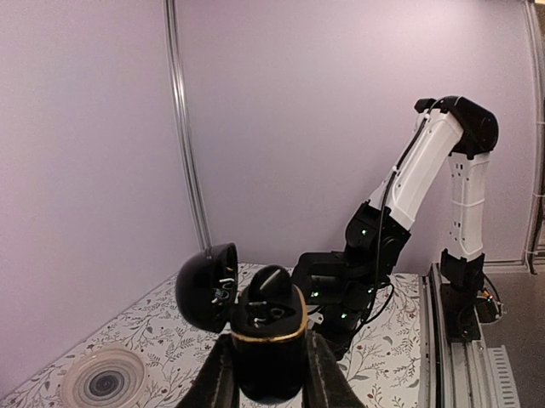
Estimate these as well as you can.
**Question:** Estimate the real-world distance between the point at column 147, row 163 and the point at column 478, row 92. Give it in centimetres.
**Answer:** My estimate is 89.5 centimetres.

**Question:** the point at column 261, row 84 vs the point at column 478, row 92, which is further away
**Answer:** That's the point at column 261, row 84.

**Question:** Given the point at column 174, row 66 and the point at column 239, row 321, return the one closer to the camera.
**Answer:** Closer: the point at column 239, row 321

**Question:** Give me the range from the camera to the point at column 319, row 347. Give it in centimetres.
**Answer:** Depth: 7.9 centimetres.

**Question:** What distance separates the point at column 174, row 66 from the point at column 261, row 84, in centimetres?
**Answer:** I'd say 31.6 centimetres.

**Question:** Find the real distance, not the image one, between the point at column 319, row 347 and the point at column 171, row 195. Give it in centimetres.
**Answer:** I'd say 85.5 centimetres.

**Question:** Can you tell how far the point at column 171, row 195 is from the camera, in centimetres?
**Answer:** About 87.0 centimetres from the camera.

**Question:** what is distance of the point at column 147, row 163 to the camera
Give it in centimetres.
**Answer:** The depth is 77.7 centimetres.

